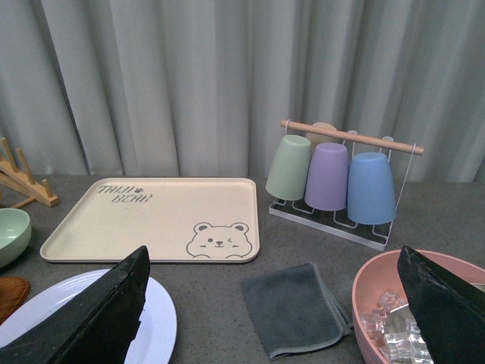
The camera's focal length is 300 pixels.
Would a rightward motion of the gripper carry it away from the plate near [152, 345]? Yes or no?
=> yes
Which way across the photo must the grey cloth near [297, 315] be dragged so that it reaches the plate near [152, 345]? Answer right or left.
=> left
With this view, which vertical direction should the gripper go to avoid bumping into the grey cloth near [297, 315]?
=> up
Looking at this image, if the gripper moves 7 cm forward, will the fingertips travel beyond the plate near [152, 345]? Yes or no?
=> no
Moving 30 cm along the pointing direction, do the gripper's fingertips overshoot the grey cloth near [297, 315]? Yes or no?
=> yes
